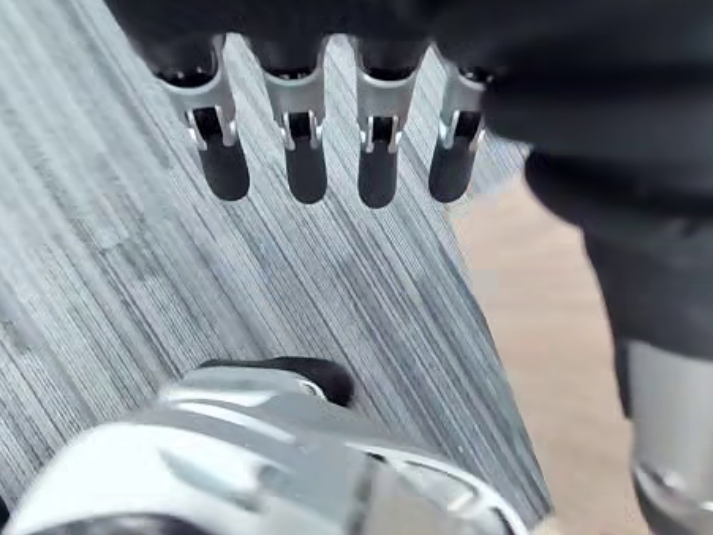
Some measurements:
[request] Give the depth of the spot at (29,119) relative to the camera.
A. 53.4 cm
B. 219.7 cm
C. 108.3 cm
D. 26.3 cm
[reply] A
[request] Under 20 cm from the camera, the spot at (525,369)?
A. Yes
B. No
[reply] B
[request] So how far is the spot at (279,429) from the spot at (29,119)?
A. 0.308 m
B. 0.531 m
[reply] B
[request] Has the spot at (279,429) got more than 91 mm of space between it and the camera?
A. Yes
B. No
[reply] A
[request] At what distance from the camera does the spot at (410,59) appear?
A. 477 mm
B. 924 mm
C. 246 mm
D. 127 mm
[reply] D
